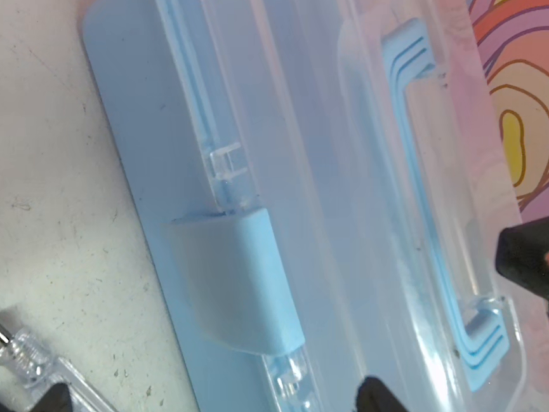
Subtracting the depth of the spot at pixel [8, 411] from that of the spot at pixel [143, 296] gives 5.7 cm.
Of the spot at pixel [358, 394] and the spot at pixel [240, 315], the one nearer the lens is the spot at pixel [358, 394].
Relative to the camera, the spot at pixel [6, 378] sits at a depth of 15.5 cm.
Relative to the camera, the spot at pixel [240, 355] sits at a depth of 17.9 cm.
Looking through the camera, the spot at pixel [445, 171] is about 17.2 cm away.
